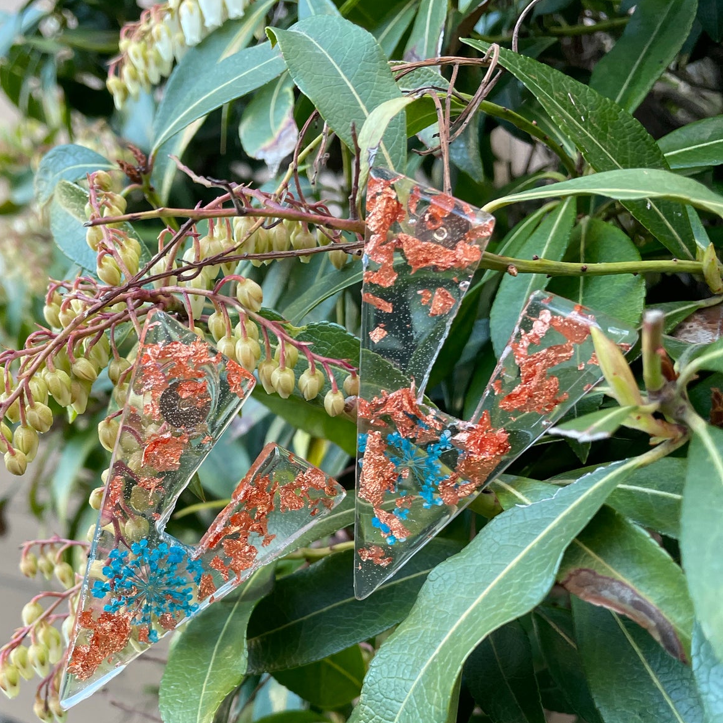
how long the v-shaped earring seen at [404, 356] in real life
Use a full sentence.
Judging from the image, the v-shaped earring seen at [404, 356] is about 5.9 cm long.
will need to grip the v-shaped earring seen at [404, 356], how wide is it
Use a full sentence.
The physical width of the v-shaped earring seen at [404, 356] comes out to 3.4 cm.
Depth estimate for the v-shaped earring seen at [404, 356], please. Use a full sentence.
The depth at the v-shaped earring seen at [404, 356] is 16.5 cm.
Measure the straight-line distance from the green leaf seen at [464, 621] to the v-shaped earring seen at [404, 356]. Use a full sentence.
The segment joining the green leaf seen at [464, 621] and the v-shaped earring seen at [404, 356] has a length of 4.2 cm.
